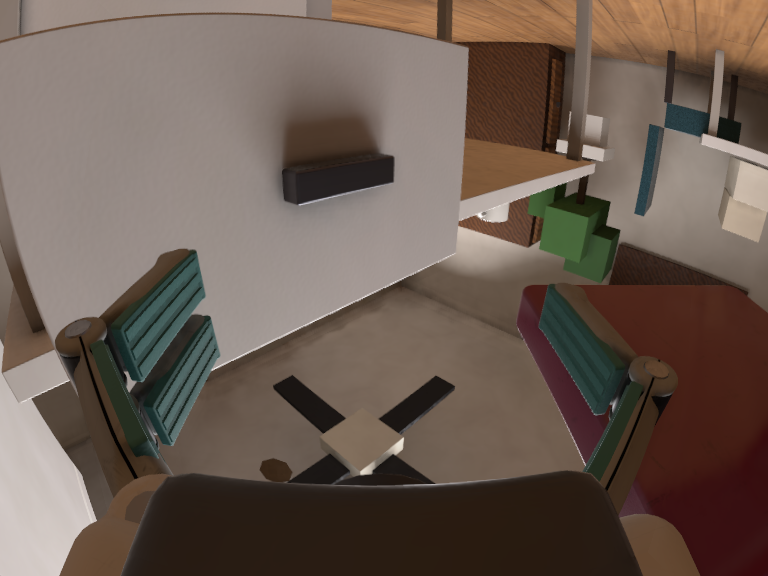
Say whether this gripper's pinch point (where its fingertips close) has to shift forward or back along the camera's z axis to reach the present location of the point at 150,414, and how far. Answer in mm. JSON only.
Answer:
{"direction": "back", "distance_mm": 40}

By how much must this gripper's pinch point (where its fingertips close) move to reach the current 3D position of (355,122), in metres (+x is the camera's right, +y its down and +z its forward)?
(-0.016, -0.113, 0.104)

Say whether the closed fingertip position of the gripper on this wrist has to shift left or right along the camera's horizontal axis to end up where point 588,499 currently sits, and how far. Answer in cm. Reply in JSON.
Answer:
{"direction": "right", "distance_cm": 1.5}

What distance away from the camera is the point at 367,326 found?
4248mm

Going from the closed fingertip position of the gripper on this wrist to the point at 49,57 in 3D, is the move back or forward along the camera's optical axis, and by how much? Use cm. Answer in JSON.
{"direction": "back", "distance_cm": 3.3}

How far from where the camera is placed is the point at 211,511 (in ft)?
0.062

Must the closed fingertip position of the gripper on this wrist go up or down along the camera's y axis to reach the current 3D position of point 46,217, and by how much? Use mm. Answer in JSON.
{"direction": "up", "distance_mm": 37}

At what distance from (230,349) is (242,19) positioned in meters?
0.189

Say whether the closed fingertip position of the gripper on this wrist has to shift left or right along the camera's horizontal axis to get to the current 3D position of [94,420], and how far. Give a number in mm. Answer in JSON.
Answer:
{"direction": "left", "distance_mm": 52}

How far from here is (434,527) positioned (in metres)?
0.019

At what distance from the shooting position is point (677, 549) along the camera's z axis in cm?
3.0

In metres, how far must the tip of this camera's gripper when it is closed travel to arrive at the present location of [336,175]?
0.118

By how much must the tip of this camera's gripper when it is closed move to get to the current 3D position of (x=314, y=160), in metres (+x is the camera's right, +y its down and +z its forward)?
(-0.039, -0.083, 0.092)

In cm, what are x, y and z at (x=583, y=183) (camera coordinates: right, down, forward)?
(136.4, -71.4, 236.7)

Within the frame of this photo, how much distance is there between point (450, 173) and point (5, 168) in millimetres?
319

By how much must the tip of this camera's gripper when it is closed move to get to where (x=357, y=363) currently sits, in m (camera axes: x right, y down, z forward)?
(-0.251, 0.715, 3.548)

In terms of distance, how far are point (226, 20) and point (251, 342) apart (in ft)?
0.616

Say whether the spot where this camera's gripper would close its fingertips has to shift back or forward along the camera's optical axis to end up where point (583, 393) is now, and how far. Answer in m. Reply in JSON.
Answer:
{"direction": "back", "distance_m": 0.029}

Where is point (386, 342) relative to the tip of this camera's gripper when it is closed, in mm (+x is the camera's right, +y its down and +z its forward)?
(28, 554, 3857)

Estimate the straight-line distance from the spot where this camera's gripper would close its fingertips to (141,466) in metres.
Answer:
0.093
